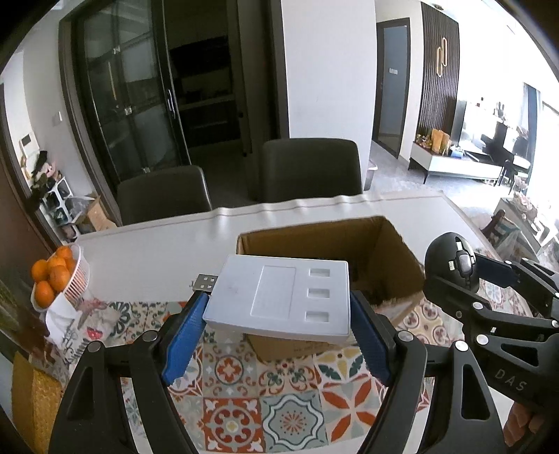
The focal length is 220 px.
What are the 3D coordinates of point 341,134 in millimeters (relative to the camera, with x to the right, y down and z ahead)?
(439, -705, 1302)

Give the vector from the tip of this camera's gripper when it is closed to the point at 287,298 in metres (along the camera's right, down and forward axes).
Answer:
(0.006, -0.003, -0.022)

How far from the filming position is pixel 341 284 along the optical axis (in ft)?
0.370

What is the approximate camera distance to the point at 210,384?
28.1 centimetres

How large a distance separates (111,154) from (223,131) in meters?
2.006

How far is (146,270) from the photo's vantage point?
46.4 centimetres

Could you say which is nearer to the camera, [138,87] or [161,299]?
[161,299]

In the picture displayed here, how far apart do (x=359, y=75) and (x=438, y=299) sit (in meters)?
1.453

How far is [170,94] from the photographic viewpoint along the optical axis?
1.036m

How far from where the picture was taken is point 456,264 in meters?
0.110

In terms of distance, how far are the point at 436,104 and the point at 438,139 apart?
51.5cm

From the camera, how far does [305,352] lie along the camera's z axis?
0.965ft

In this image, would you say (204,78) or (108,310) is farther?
(204,78)

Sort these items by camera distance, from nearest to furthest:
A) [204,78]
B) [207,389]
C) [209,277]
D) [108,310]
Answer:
[209,277] → [207,389] → [108,310] → [204,78]

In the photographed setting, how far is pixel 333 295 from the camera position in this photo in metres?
0.108

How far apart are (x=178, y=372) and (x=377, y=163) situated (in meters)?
2.937

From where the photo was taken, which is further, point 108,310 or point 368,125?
point 368,125

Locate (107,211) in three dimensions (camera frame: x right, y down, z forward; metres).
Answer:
(-1.497, -0.229, 1.446)

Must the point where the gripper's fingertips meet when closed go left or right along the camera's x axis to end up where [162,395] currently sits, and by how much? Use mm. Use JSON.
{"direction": "left", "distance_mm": 35}

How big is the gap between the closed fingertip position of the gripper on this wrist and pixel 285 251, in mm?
210

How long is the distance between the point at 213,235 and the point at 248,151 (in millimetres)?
1247

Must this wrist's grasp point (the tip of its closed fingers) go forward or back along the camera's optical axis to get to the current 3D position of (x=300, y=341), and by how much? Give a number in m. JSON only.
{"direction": "forward", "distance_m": 0.112}

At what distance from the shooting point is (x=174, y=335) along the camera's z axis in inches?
2.95

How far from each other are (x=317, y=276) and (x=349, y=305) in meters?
0.024

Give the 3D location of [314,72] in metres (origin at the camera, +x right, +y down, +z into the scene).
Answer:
(0.224, -0.985, 0.994)

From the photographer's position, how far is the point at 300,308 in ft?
0.343

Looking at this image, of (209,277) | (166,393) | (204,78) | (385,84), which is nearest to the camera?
(166,393)
